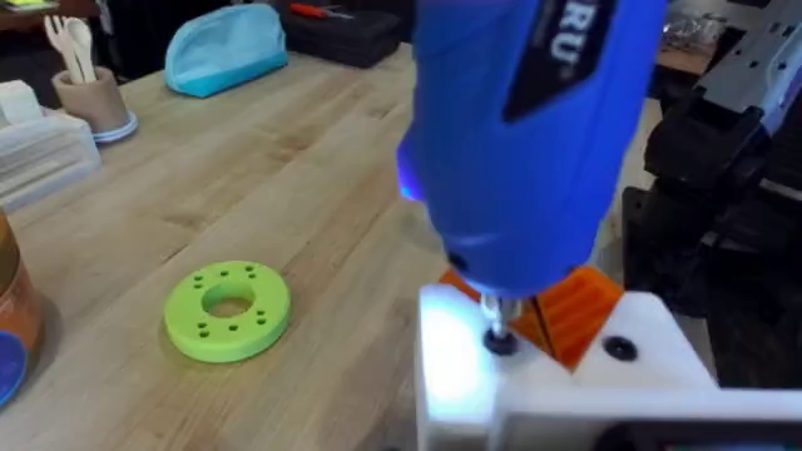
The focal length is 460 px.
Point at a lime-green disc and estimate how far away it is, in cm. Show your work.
Position in the image: (216, 338)
Edge pixels: (164, 311), (288, 311)
Apparent span = 288 - 164 = 124 px
True span ≈ 8.6 cm
Depth = focal length * true span / apparent span = 460 * 8.6 / 124 = 31.9 cm
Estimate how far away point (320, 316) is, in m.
0.36
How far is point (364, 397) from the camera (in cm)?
30.9
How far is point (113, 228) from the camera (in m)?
0.42
